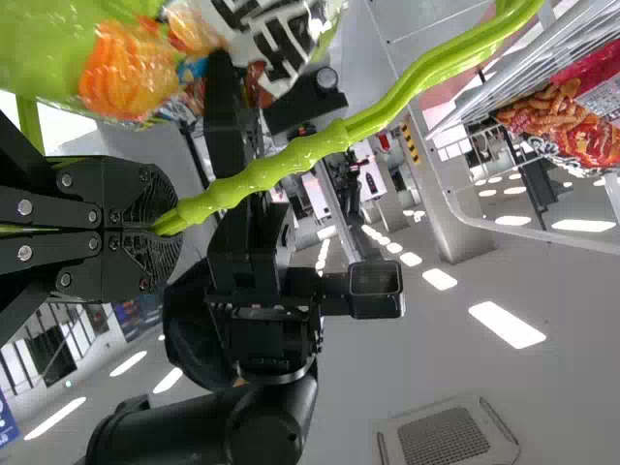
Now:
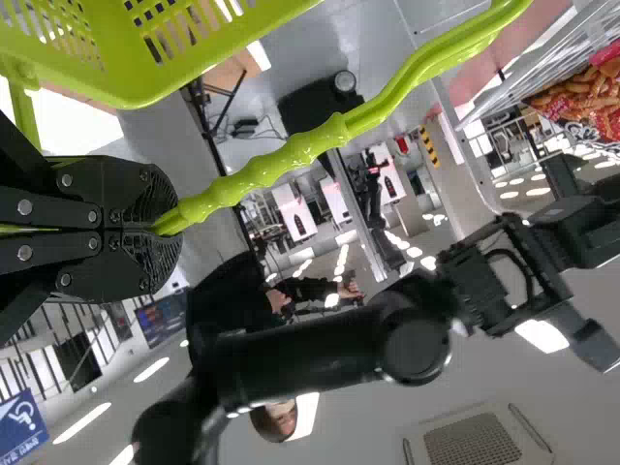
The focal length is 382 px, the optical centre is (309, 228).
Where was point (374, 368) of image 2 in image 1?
moved
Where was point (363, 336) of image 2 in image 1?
moved
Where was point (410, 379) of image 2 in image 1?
moved
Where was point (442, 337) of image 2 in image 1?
moved
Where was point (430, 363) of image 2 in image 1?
moved
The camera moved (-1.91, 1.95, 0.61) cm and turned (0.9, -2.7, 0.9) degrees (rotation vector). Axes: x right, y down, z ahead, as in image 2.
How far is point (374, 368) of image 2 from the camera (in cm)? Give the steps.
Match in image 1: it moved, so can't triangulate
Depth ≈ 37.6 cm
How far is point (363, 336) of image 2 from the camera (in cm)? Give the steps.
Match in image 1: it moved, so can't triangulate
Depth ≈ 38.0 cm
